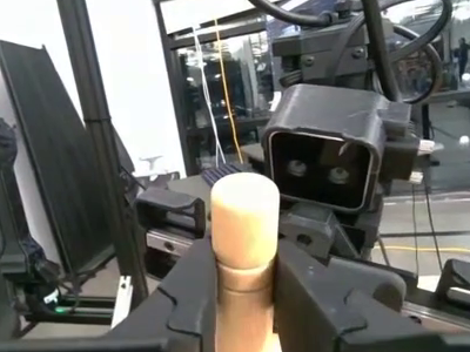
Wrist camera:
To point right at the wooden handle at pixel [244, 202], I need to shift 0.002 m to the left and 0.021 m up.
